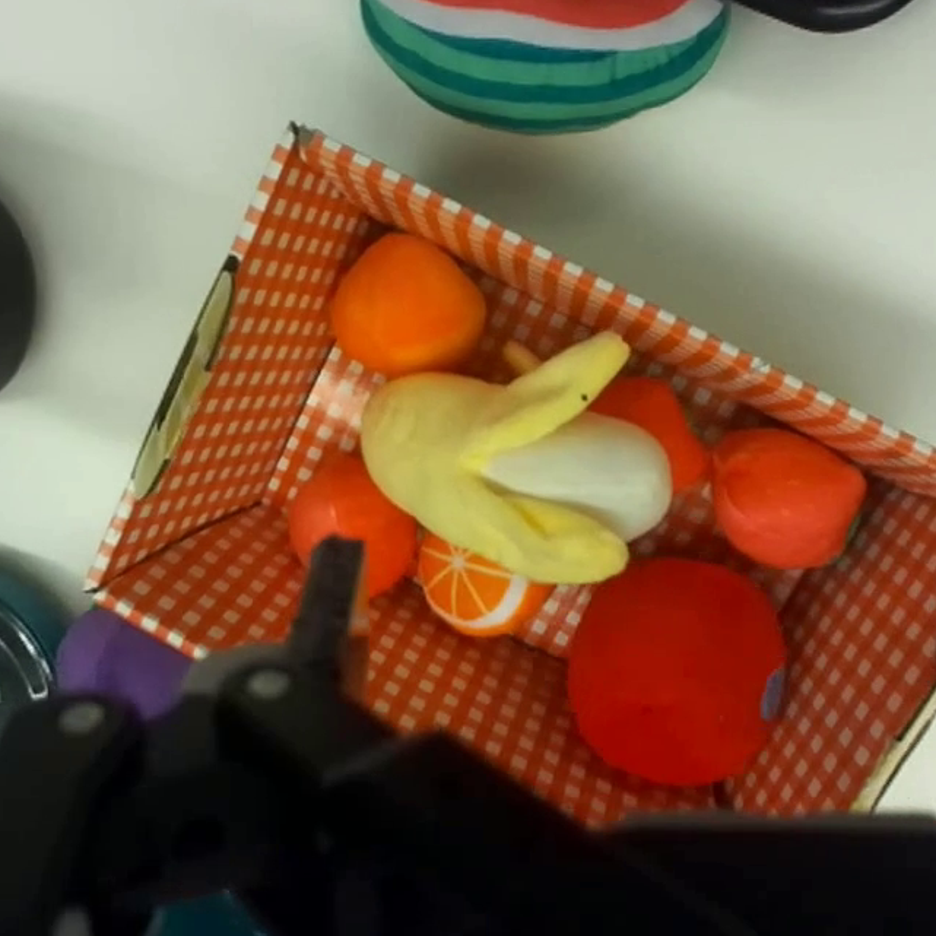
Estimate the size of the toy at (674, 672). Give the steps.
Real size ≈ 8.5 cm
Edge pixels: (663, 784), (687, 559)
Size in pixels = √((687 − 663)² + (784 − 559)²) = 226 px
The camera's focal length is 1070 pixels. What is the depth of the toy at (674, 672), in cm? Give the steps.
Distance from the camera = focal length × real size ÷ size in pixels = 1070 × 8.5 ÷ 226 = 40.2 cm
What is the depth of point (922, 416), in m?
0.414
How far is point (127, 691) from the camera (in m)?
0.420
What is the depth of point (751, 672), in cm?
39.5
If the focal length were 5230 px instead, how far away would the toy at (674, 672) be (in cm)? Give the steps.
Distance from the camera = focal length × real size ÷ size in pixels = 5230 × 8.5 ÷ 226 = 196.7 cm
